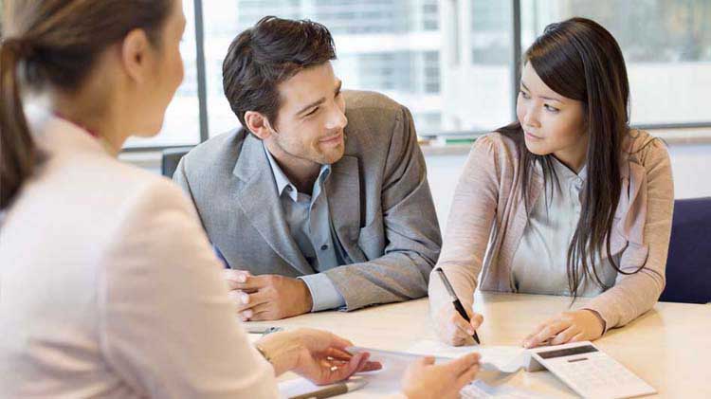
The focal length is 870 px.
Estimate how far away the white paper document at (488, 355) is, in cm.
148.7
